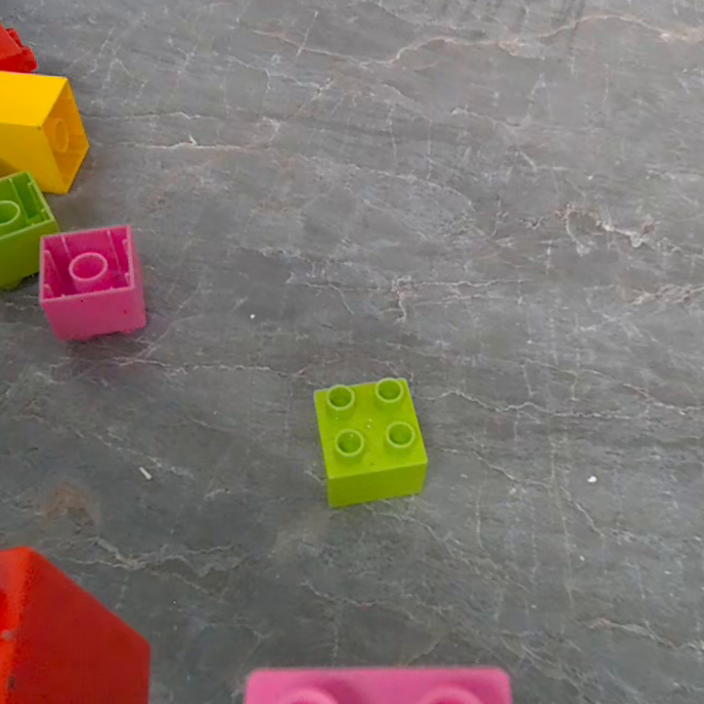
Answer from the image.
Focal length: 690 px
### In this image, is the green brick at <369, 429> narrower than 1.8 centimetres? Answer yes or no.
no

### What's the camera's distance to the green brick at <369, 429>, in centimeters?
21.9

